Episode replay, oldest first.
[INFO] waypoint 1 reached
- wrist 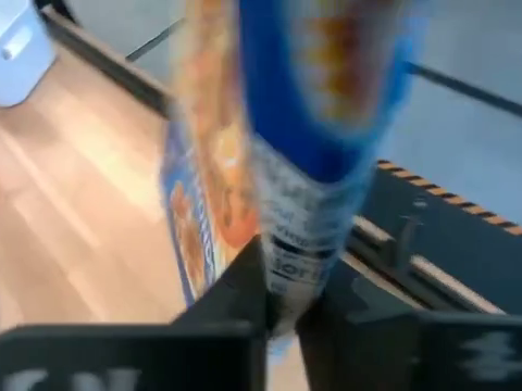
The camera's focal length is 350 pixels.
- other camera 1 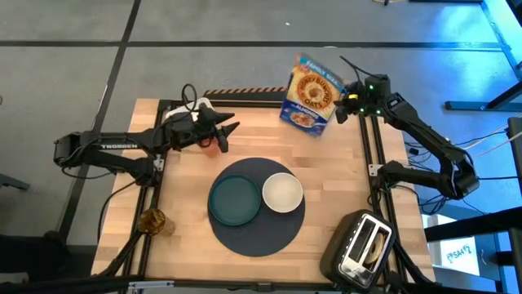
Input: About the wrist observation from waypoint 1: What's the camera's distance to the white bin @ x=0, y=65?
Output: roughly 42.5 centimeters
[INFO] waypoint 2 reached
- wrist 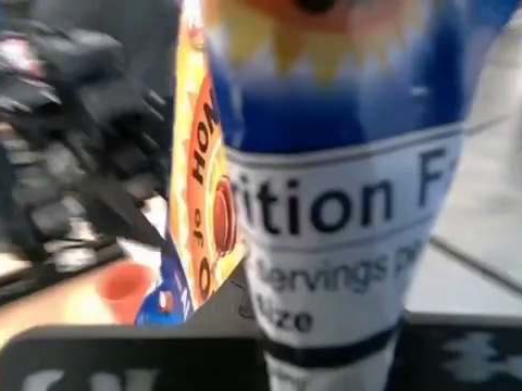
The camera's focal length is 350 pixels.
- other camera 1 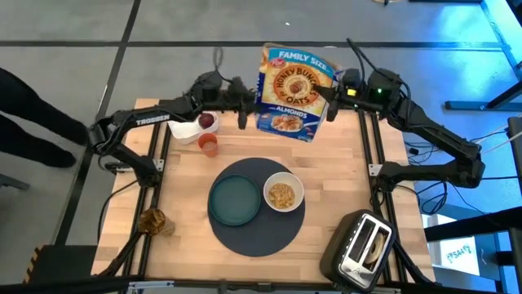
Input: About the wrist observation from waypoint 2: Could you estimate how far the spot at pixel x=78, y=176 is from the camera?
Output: roughly 27.9 centimeters
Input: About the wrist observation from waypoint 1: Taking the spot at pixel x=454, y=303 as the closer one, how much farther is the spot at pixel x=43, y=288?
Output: roughly 4.3 centimeters
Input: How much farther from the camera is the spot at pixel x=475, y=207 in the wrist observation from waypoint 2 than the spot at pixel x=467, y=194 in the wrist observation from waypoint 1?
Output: 94.4 centimeters
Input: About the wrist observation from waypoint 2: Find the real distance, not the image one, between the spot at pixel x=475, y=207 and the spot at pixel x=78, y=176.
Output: roughly 249.2 centimeters
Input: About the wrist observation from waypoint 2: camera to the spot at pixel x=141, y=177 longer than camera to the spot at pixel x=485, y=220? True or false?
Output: false
